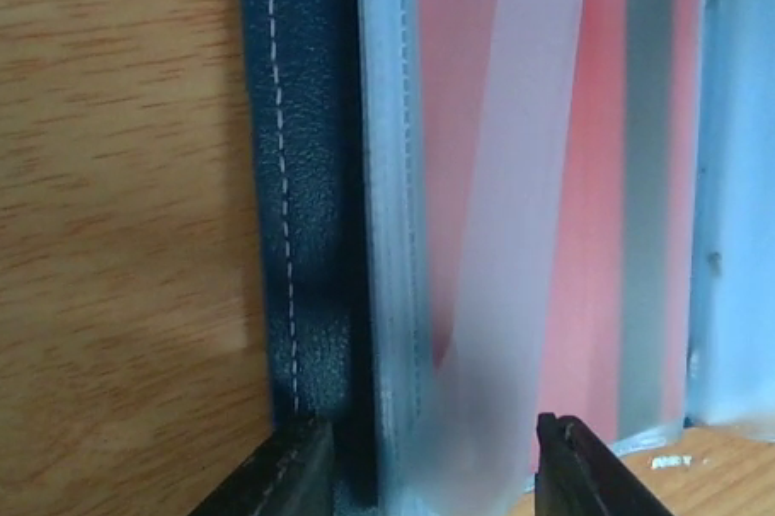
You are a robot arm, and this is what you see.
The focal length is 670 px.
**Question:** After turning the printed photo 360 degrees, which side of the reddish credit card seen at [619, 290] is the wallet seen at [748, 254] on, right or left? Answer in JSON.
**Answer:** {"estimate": "right"}

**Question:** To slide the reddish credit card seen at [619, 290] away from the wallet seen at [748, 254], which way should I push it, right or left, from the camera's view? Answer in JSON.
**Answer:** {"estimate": "left"}

